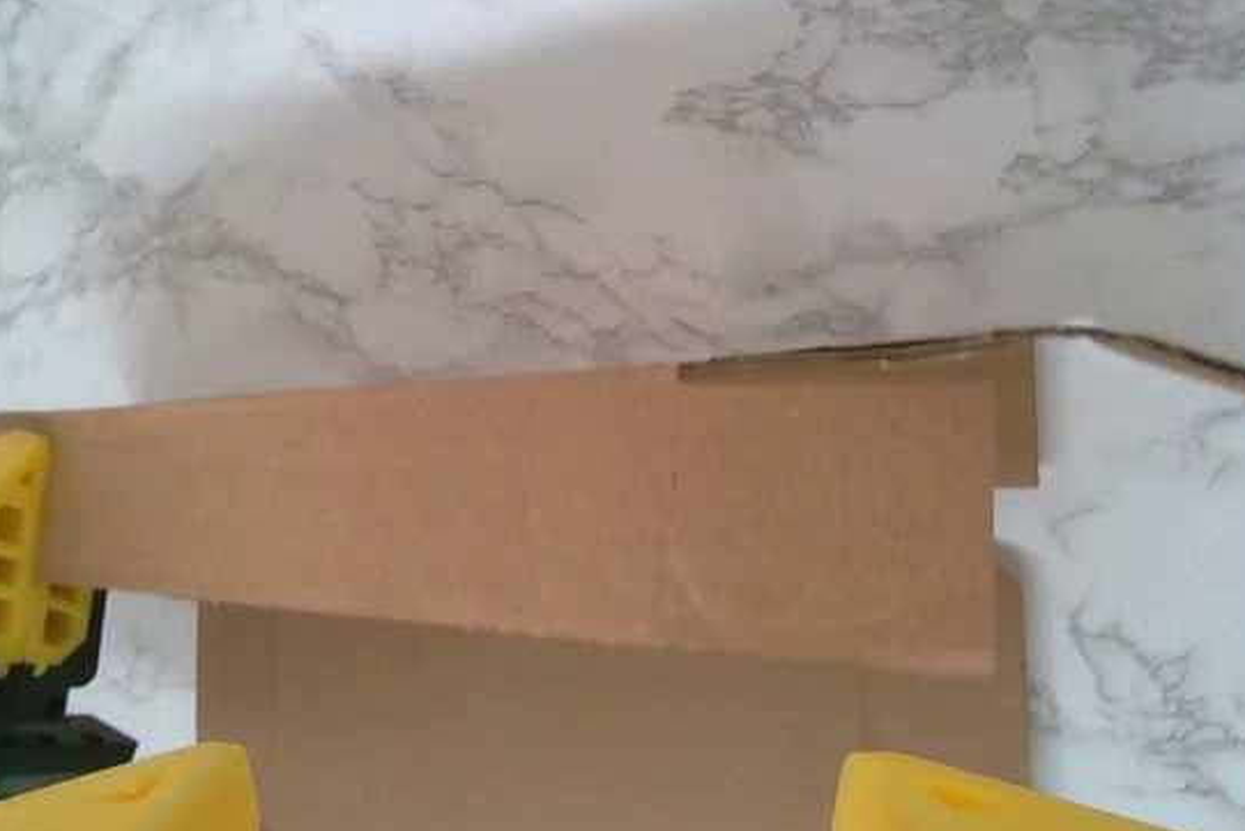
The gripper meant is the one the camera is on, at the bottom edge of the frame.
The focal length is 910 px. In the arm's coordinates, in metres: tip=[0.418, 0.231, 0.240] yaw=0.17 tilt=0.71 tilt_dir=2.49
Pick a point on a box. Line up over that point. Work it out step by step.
Box: pixel (758, 516)
Where the gripper would land: (907, 595)
Gap right in the image ≈ 0.002 m
Gap up in the image ≈ 0.027 m
Image right, in the arm's axes = (cos(yaw), sin(yaw)) = (cos(0.17), sin(0.17)) = (0.986, 0.169)
Image up, in the arm's axes = (-sin(yaw), cos(yaw)) = (-0.169, 0.986)
Move = gap right · image right + gap up · image up = 0.002 · (0.986, 0.169) + 0.027 · (-0.169, 0.986) = (-0.003, 0.027) m
Target = tip + move = (0.418, 0.231) + (-0.003, 0.027) = (0.415, 0.258) m
Distance to move = √((-0.003)² + 0.027²) = 0.027 m
Lined up to begin with (within 0.02 m)? 0.027 ≥ 0.02, so no
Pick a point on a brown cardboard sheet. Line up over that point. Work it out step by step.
Brown cardboard sheet: pixel (502, 804)
Where the gripper would land: (907, 595)
Gap right in the image ≈ -0.156 m
Gap up in the image ≈ -0.092 m
Image right, in the arm's axes = (cos(yaw), sin(yaw)) = (cos(0.17), sin(0.17)) = (0.986, 0.169)
Image up, in the arm's axes = (-sin(yaw), cos(yaw)) = (-0.169, 0.986)
Move = gap right · image right + gap up · image up = -0.156 · (0.986, 0.169) + (-0.092) · (-0.169, 0.986) = (-0.138, -0.117) m
Target = tip + move = (0.418, 0.231) + (-0.138, -0.117) = (0.280, 0.114) m
Distance to move = √((-0.138)² + (-0.117)²) = 0.181 m
Lined up to begin with (within 0.02 m)? 0.181 ≥ 0.02, so no
